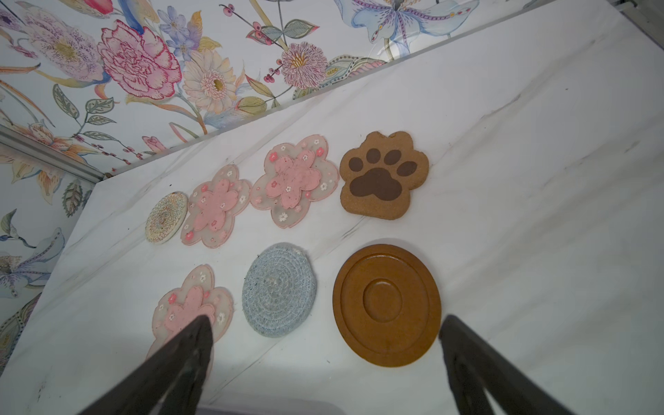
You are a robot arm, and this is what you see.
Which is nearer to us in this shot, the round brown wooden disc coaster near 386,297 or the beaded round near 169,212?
The round brown wooden disc coaster
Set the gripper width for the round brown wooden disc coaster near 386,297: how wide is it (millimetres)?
Approx. 108 mm
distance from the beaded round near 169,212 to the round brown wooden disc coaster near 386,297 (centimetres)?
Approx. 43.5 cm
